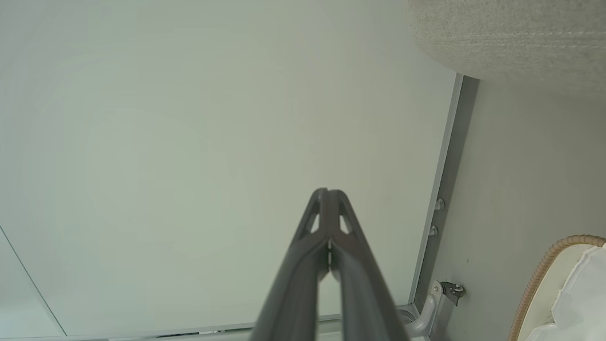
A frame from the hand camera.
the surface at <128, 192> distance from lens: 0.760 meters
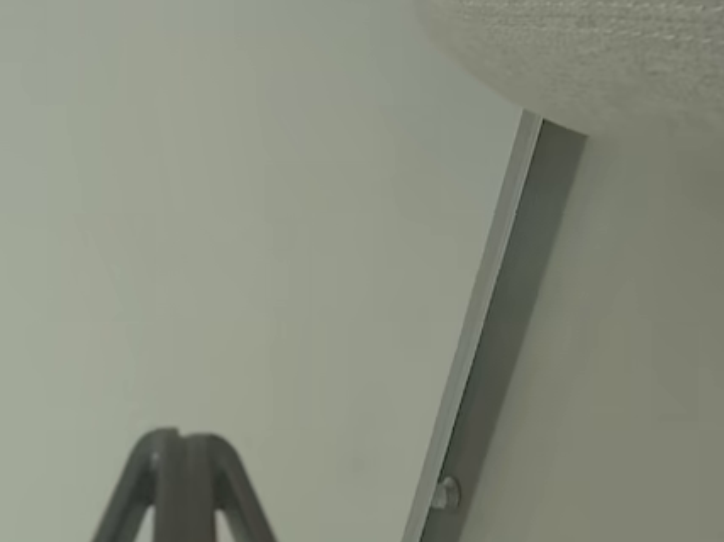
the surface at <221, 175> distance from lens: 0.711 meters
